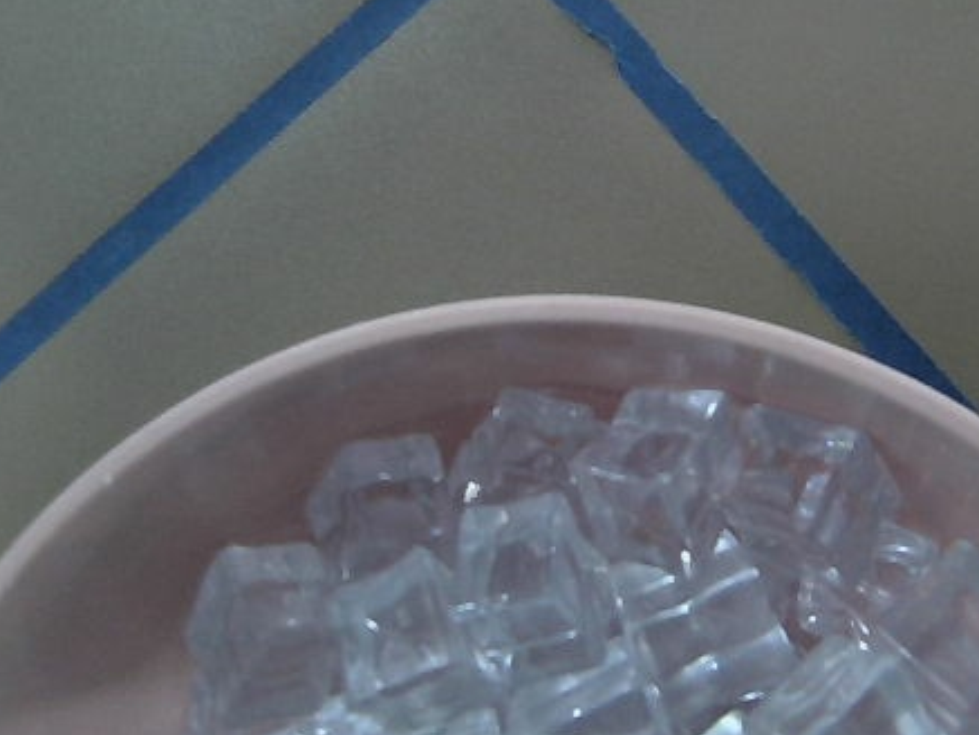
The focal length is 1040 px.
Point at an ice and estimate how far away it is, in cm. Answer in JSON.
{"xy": [381, 503], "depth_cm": 18.7}
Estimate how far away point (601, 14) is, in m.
0.238
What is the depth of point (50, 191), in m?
0.249
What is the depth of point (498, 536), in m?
0.178
